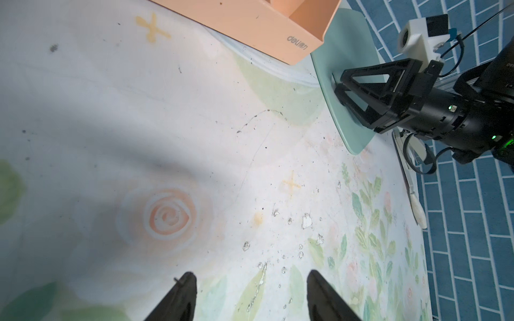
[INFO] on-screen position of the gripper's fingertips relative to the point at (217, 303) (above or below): above
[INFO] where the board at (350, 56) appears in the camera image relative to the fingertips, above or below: above
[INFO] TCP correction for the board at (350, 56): right 20 cm, up 11 cm
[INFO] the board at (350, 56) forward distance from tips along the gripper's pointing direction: 36 cm
